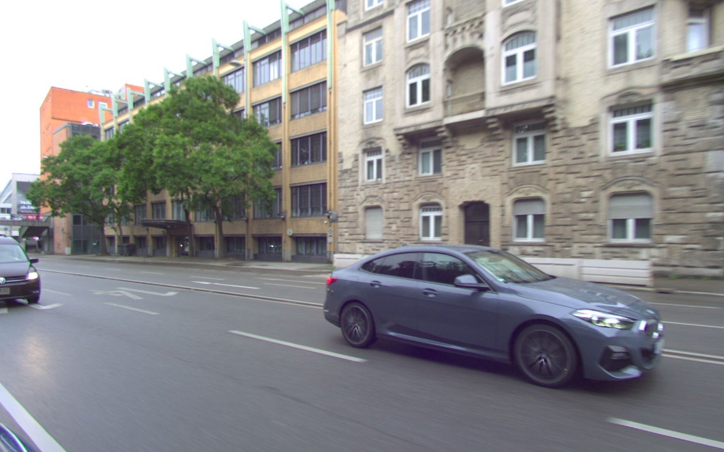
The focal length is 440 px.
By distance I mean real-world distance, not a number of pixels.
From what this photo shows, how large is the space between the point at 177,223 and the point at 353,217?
29168 millimetres

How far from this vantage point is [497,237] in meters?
20.1

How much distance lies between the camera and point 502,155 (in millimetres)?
19988

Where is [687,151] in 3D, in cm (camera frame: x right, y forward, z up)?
(1149, 1519, 257)

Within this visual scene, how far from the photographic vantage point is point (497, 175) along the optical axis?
66.2 feet

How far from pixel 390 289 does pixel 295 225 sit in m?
33.0

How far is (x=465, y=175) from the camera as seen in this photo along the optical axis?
70.0 feet

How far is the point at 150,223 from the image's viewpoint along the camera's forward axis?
164 feet

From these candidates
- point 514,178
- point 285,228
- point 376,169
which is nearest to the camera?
point 514,178

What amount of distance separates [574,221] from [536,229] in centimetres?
201

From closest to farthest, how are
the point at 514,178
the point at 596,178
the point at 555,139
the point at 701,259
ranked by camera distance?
the point at 701,259 → the point at 596,178 → the point at 555,139 → the point at 514,178

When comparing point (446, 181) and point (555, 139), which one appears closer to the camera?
point (555, 139)

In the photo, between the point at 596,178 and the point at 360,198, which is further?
the point at 360,198

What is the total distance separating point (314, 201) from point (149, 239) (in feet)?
106

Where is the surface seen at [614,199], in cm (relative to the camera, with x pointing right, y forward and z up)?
(996, 1704, 103)

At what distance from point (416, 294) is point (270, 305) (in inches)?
233

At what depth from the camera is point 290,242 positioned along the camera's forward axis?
128 feet

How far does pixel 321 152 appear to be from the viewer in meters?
36.3

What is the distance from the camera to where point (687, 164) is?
15.2 metres

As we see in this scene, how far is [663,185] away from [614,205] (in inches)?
72.1

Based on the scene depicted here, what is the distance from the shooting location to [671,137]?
51.0 feet

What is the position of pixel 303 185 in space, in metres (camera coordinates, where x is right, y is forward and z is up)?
(-4.89, 37.55, 3.35)

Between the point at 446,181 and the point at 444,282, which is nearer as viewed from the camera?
the point at 444,282
